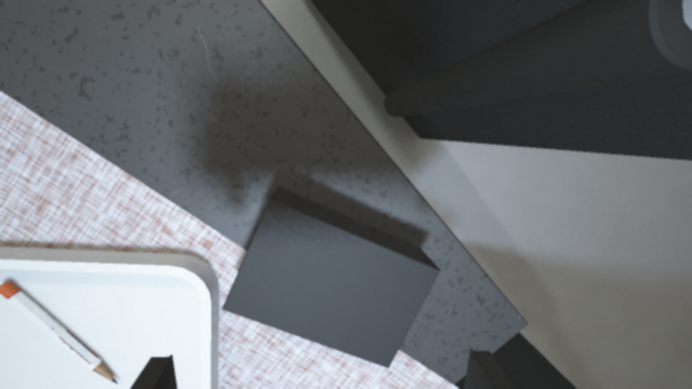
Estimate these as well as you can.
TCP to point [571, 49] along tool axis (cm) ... 21.7
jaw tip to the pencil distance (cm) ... 23.6
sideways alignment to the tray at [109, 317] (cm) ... 16.3 to the left
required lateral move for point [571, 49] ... right
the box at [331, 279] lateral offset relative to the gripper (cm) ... 0.3 to the right
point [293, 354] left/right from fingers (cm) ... 2.9 to the left
